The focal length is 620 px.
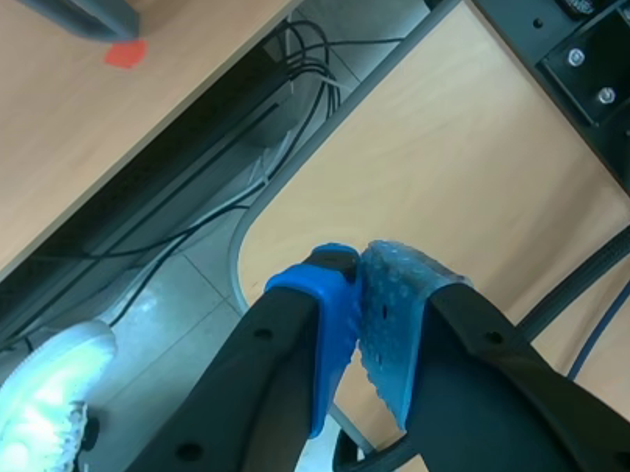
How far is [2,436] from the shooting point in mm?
672

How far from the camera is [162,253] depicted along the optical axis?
115.8 cm

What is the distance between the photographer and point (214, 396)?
76mm

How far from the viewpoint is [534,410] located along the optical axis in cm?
7.5

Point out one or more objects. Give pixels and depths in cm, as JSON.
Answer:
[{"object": "white shoe", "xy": [21, 432], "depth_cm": 67.1}]

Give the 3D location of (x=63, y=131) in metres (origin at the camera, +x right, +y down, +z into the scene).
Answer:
(-0.170, -0.070, 0.410)

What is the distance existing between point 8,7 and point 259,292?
0.822 ft

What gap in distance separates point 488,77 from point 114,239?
0.382 m

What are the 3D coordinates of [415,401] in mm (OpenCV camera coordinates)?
(18, 30, 110)

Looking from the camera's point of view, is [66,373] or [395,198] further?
[66,373]

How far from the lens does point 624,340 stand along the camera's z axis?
1.332 ft

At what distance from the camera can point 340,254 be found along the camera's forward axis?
12.5cm

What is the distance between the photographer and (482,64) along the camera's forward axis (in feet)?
1.280

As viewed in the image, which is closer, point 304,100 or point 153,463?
point 153,463

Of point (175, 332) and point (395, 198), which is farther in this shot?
point (175, 332)

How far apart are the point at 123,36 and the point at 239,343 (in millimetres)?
341

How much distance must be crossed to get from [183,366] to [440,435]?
1.146 meters

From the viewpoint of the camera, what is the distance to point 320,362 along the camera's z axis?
110 millimetres
